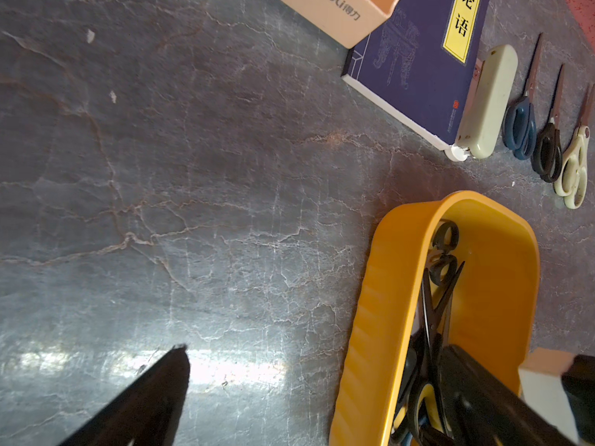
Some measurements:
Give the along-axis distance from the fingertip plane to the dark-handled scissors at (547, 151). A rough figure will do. Looks like 30 centimeters.
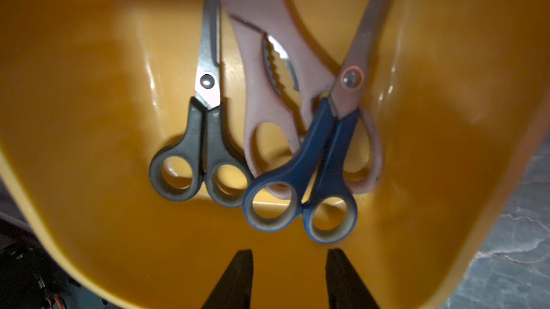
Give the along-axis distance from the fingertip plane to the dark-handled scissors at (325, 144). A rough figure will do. Looks like 5 centimeters.
